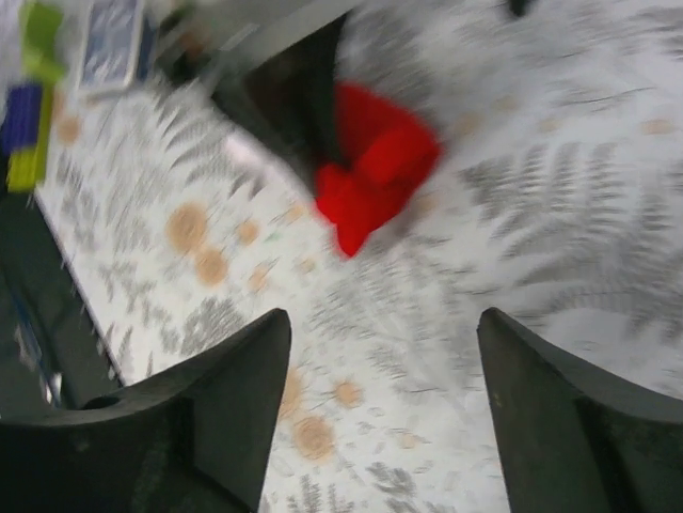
Prompt: Is the separation between the red cloth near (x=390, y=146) and the tool tip below 0.3 m? True or false?
Response: True.

